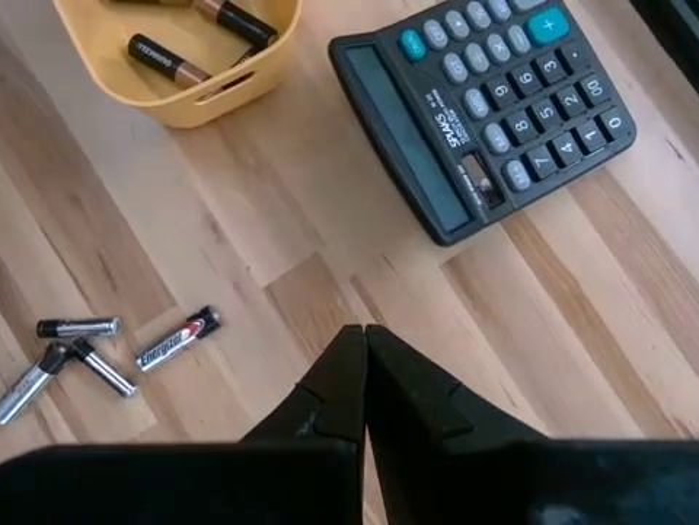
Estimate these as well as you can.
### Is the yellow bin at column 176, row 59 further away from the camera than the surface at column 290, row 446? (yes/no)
yes

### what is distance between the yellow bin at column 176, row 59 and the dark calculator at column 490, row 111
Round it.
18 centimetres

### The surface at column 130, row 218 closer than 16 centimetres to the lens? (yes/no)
no

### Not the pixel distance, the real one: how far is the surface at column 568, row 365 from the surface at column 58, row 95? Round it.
33 centimetres

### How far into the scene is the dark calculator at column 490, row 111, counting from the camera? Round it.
26 centimetres

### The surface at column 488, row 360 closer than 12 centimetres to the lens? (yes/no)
no

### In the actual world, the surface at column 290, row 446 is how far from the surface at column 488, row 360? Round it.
25 centimetres

